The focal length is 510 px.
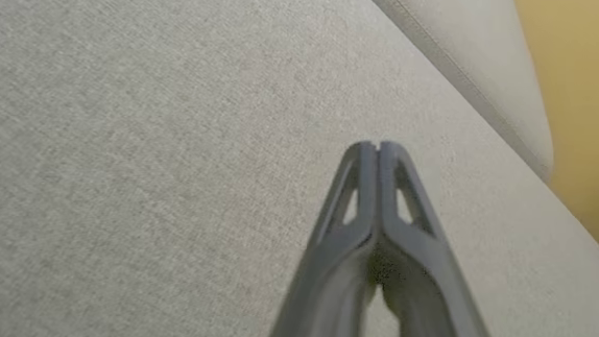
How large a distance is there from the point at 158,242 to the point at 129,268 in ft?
0.046

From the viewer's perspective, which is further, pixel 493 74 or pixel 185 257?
pixel 493 74

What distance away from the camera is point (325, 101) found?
297 millimetres

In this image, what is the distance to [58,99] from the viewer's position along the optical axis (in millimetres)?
191

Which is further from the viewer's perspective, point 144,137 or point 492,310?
point 492,310

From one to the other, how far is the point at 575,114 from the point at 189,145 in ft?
2.929

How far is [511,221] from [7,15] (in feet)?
1.183

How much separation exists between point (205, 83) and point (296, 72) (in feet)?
0.223

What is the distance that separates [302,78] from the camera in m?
0.293

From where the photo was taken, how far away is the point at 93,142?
0.193 meters

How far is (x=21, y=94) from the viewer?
184 mm

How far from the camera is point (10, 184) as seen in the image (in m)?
0.171

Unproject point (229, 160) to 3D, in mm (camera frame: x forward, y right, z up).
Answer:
(229, -30, 4)

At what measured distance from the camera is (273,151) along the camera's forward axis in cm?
25.0

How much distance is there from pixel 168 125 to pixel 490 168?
0.997ft

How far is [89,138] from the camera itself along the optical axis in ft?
0.631

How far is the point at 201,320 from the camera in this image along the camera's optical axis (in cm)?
19.3

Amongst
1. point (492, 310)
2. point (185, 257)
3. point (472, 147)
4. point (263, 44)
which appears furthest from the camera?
point (472, 147)

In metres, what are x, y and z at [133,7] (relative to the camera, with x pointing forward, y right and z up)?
(0.232, -0.073, 0.072)

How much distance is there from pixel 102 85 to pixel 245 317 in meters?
0.104

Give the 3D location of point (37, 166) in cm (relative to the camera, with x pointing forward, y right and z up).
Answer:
(17.7, -8.4, 0.1)

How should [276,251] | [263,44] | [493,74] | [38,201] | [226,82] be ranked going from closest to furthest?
[38,201] < [276,251] < [226,82] < [263,44] < [493,74]

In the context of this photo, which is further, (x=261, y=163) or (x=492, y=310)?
(x=492, y=310)
